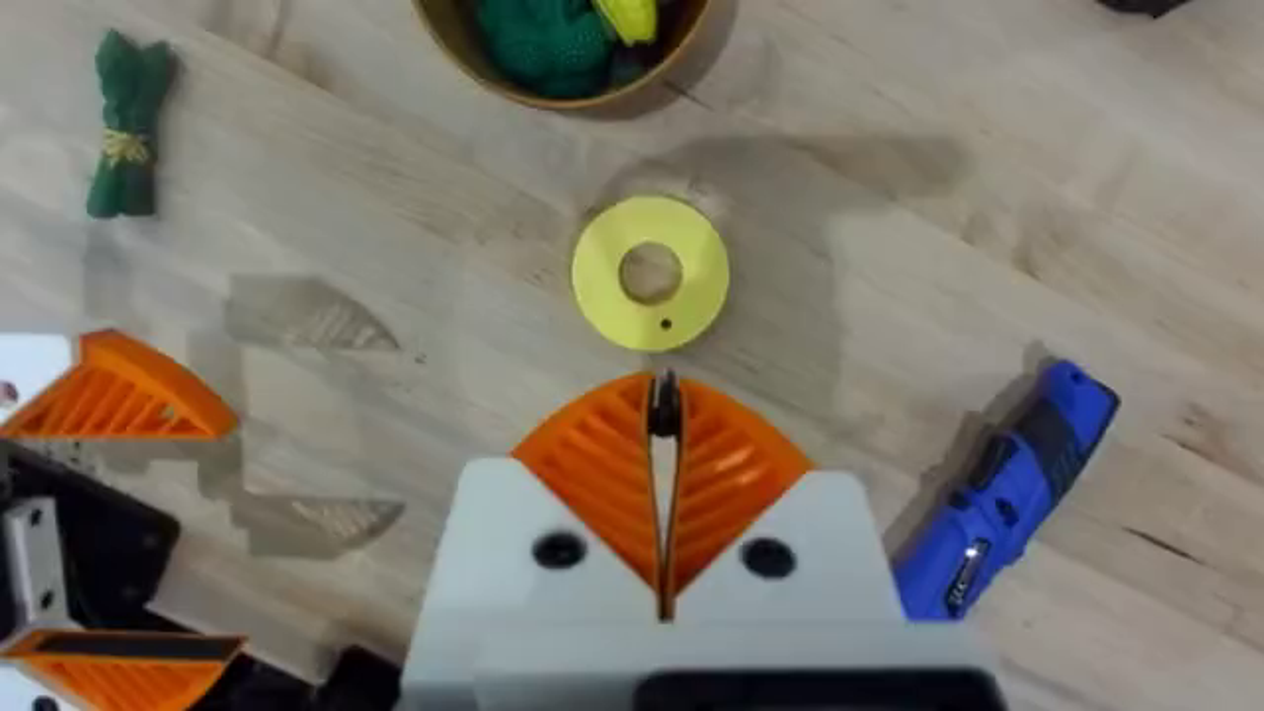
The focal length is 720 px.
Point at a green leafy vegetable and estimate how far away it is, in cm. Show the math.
Position in the image: (129, 121)
Endpoints: (126, 214), (137, 42)
Span in the image = √((137 - 126)² + (214 - 42)²) = 172 px
Actual span ≈ 9.2 cm
Distance from the camera = focal length × actual span / span in the image = 720 × 9.2 / 172 = 38.5 cm
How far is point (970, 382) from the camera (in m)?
0.434
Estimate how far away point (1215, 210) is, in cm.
40.9
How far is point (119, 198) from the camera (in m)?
0.399
